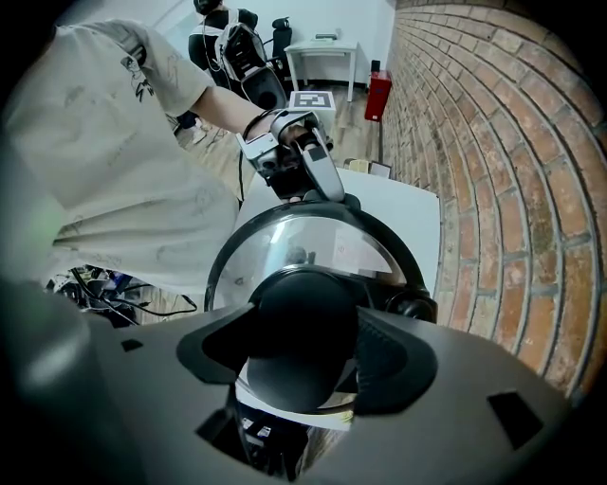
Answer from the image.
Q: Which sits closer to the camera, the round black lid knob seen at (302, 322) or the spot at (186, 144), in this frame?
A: The round black lid knob seen at (302, 322), I think.
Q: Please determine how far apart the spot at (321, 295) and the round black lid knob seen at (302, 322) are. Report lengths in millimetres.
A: About 24 mm.
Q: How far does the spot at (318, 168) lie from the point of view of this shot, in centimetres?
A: The camera is 15.6 cm from the spot at (318, 168).
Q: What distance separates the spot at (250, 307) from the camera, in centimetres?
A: Estimated at 9.6 cm.
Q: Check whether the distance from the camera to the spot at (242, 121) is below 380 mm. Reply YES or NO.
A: YES
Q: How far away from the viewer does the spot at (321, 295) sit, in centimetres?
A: Somewhere near 9.6 cm.
